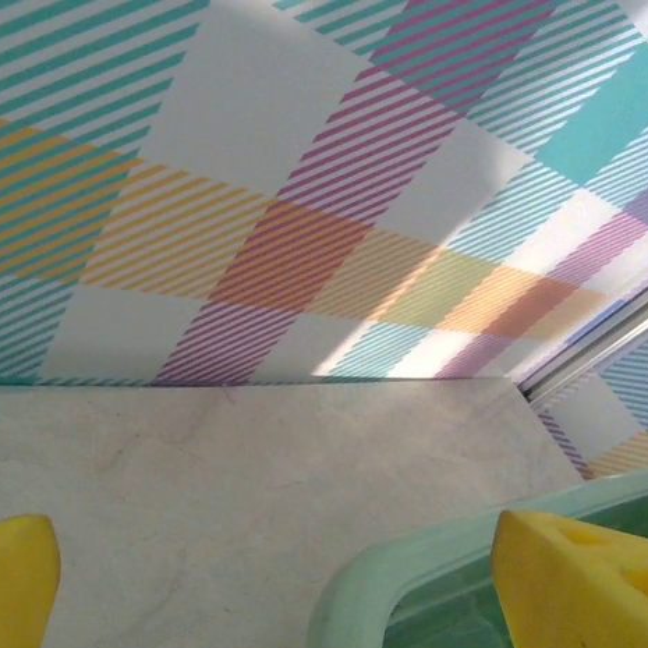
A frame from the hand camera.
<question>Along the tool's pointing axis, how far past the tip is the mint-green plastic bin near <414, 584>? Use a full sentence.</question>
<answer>Ignoring sideways offset, the mint-green plastic bin near <414, 584> is ahead of the fingertips along the gripper's axis by 33 millimeters.</answer>
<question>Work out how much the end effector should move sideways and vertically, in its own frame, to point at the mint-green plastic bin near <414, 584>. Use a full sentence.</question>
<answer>The in-plane displacement from the gripper axis to the mint-green plastic bin near <414, 584> amounts to 38 millimeters right and 50 millimeters down.</answer>
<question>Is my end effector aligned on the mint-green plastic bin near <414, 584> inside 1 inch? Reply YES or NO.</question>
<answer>NO</answer>
